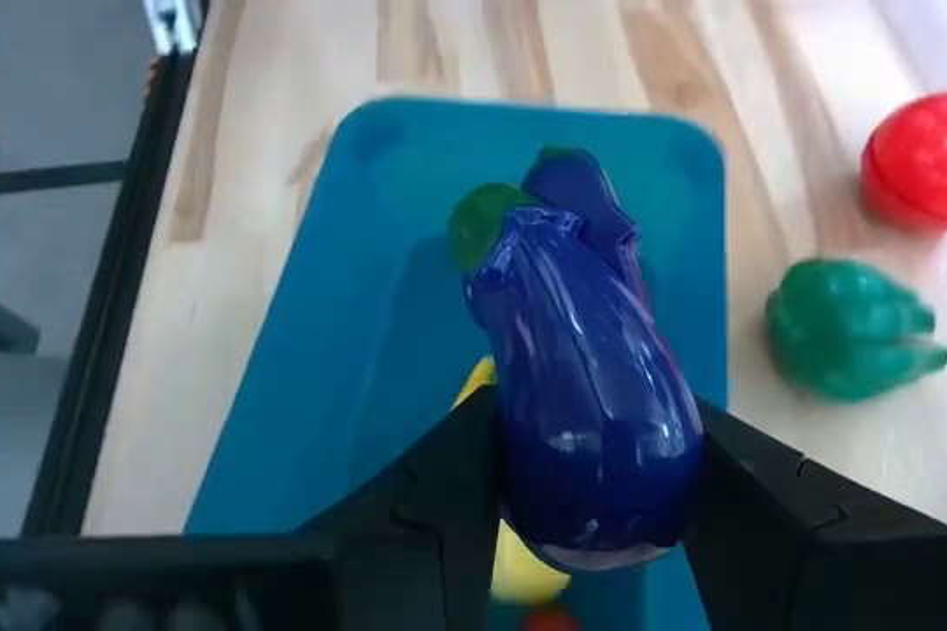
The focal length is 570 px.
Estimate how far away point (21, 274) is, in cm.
115.4
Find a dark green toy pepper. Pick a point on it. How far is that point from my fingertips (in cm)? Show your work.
Where the fingertips would meet: at (596, 412), depth ≈ 10.9 cm
Dark green toy pepper: at (849, 323), depth ≈ 18.2 cm
Forward = object depth − fingertip depth = 18.2 − 10.9 = 7.3 cm
Right of the fingertips ≈ 8.8 cm
Down from the fingertips ≈ -1.6 cm
Distance = √(forward² + right² + down²) = √(7.3² + 8.8² + (-1.6)²) = 11.5 cm
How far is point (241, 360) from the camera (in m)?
0.221
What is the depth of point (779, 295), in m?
0.204
